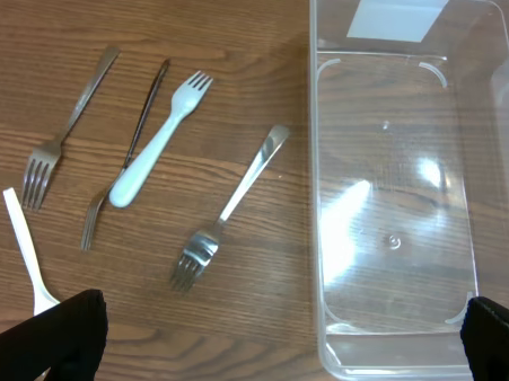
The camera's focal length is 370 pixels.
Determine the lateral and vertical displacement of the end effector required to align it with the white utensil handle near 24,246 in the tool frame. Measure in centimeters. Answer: 23.4cm left; 12.4cm down
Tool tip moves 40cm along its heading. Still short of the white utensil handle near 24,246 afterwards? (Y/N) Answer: N
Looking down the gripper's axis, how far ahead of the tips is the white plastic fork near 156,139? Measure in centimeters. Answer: 26.7cm
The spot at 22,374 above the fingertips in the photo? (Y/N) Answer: N
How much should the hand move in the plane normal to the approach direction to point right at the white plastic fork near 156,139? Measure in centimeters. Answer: 12.7cm left; 5.0cm down
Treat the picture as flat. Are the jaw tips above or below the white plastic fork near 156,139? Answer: below
